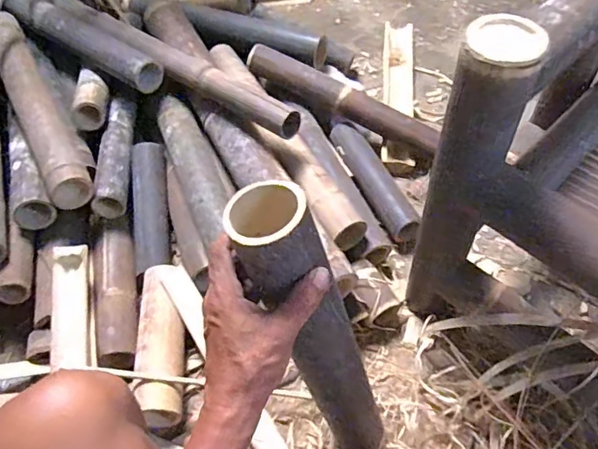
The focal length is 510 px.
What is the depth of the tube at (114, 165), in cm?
95.3
